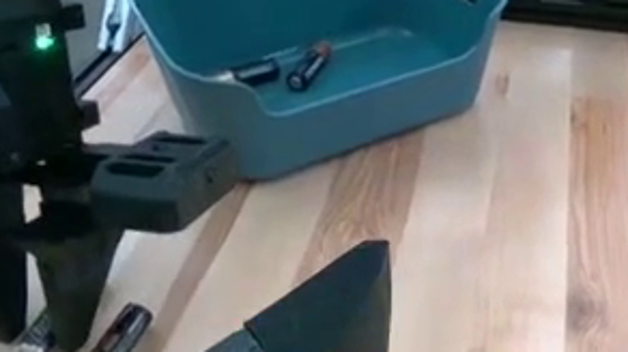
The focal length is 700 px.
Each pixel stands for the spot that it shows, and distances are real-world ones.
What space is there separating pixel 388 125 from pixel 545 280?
0.135m

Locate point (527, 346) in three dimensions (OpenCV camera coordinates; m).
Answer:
(0.098, 0.079, 0.310)

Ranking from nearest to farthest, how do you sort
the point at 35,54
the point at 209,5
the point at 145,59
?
the point at 35,54, the point at 209,5, the point at 145,59

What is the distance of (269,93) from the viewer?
47.9 cm

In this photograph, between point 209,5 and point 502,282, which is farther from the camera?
point 209,5

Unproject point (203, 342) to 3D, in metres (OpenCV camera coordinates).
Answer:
(-0.048, 0.075, 0.333)

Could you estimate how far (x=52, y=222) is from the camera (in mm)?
303

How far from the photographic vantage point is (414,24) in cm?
50.7

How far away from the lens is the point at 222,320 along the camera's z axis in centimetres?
34.2

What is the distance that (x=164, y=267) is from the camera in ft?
1.221

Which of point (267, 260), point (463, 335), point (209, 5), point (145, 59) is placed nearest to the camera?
point (463, 335)

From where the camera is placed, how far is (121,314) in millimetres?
336

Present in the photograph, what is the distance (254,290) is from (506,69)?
9.85 inches

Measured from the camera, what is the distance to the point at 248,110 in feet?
1.210

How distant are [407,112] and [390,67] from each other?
85 mm

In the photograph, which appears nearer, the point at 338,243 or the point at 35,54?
the point at 35,54

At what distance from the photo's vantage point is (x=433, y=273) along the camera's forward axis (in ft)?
1.145

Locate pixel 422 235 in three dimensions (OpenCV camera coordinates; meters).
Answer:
(0.059, 0.032, 0.371)

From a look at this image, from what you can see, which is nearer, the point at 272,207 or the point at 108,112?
the point at 272,207

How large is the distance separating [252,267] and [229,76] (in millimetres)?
169

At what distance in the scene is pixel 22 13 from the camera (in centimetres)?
26.9

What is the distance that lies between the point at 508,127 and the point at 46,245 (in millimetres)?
271

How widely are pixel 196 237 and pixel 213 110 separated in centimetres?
6.8
